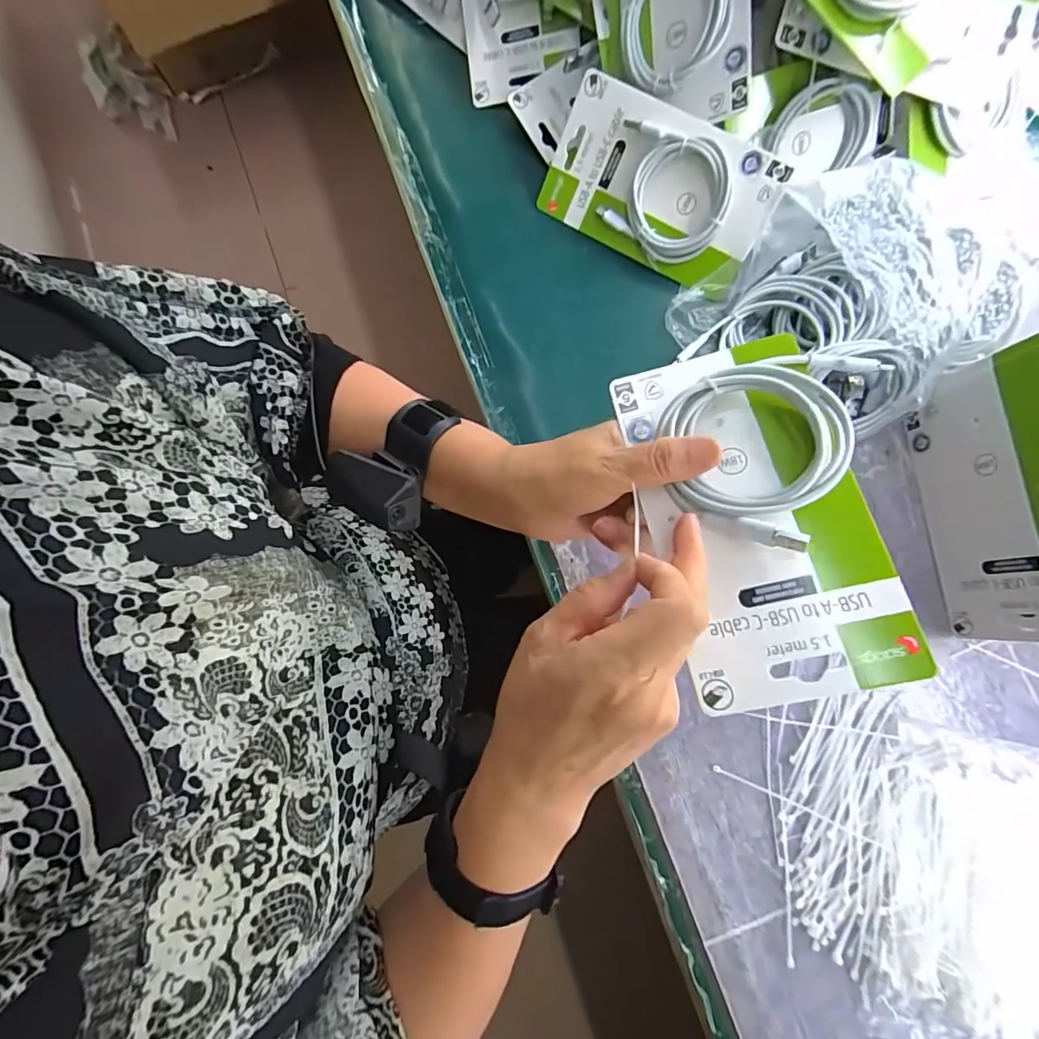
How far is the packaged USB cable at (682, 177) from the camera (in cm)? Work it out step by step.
Opposite edges: (560, 137), (757, 235)
Real span: about 17.7 cm
Span in the image = sqrt((757 - 560)^2 + (235 - 137)^2) = 220 px
Focal length: about 490 px
Distance from the camera = focal length * real span / span in the image = 490 * 17.7 / 220 = 39.4 cm
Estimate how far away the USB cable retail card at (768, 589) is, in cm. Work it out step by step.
Opposite edges: (715, 352), (823, 699)
Real span: about 17.9 cm
Span in the image = sqrt((823 - 715)^2 + (699 - 352)^2) = 363 px
Distance from the camera = focal length * real span / span in the image = 490 * 17.9 / 363 = 24.2 cm
